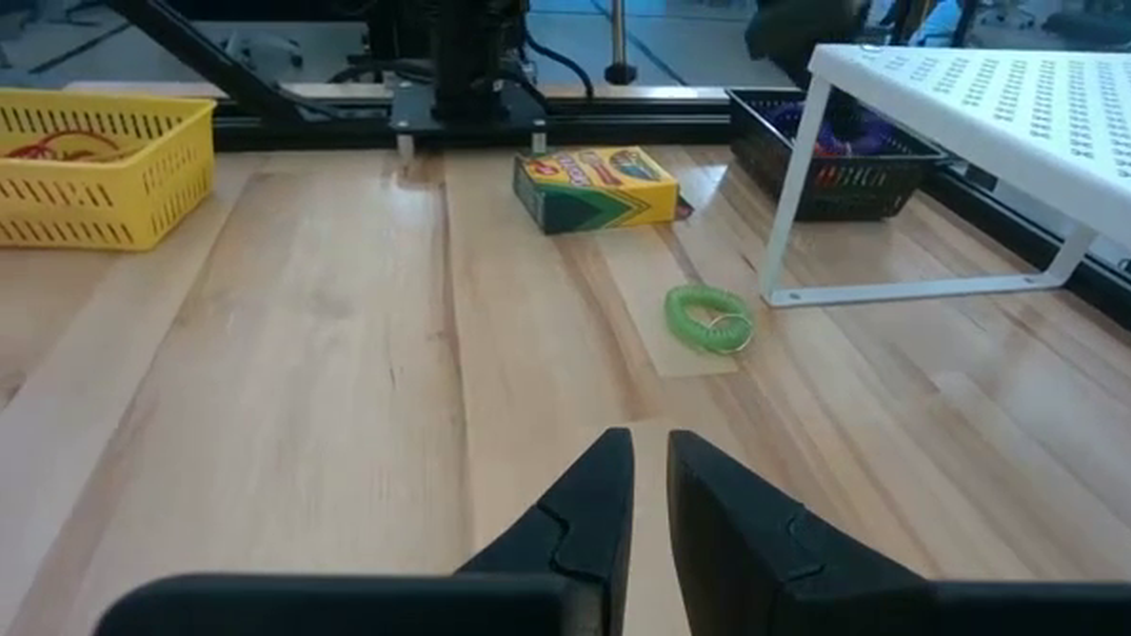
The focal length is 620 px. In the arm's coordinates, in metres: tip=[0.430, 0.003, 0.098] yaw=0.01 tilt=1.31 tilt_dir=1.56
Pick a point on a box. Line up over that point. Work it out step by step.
Box: at (598, 187)
Where the gripper would land: below the image
Error right in the image ~ -0.008 m
Error up in the image ~ 0.309 m
Image right, in the arm's axes = (cos(yaw), sin(yaw)) = (cos(0.01), sin(0.01)) = (1.000, 0.010)
Image up, in the arm's axes = (-sin(yaw), cos(yaw)) = (-0.010, 1.000)
Move = error right * image right + error up * image up = -0.008 * (1.000, 0.010) + 0.309 * (-0.010, 1.000) = (-0.011, 0.309) m
Goal = tip + move = (0.430, 0.003) + (-0.011, 0.309) = (0.419, 0.312) m
Length of the move = sqrt((-0.011)**2 + 0.309**2) = 0.309 m
Already lined up (within 0.02 m)? 0.309 >= 0.02, so no
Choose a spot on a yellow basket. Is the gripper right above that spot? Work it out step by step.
Yellow basket: at (99, 206)
Where the gripper would land: below the image
Error right in the image ~ -0.275 m
Error up in the image ~ 0.232 m
Image right, in the arm's axes = (cos(yaw), sin(yaw)) = (cos(0.01), sin(0.01)) = (1.000, 0.010)
Image up, in the arm's axes = (-sin(yaw), cos(yaw)) = (-0.010, 1.000)
Move = error right * image right + error up * image up = -0.275 * (1.000, 0.010) + 0.232 * (-0.010, 1.000) = (-0.277, 0.229) m
Goal = tip + move = (0.430, 0.003) + (-0.277, 0.229) = (0.153, 0.232) m
Length of the move = sqrt((-0.277)**2 + 0.229**2) = 0.359 m
Lined up (within 0.02 m)? 0.359 >= 0.02, so no
